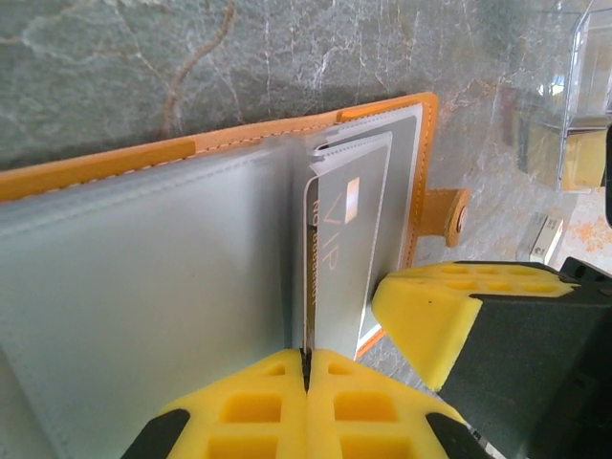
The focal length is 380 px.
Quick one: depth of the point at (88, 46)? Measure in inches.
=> ~2.4 in
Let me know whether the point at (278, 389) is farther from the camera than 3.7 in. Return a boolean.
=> false
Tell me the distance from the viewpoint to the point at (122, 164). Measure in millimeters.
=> ~69 mm
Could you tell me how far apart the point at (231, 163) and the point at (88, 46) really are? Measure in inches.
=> ~1.3 in
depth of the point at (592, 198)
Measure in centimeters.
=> ~59.4 cm
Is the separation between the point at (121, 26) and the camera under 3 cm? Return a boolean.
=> false
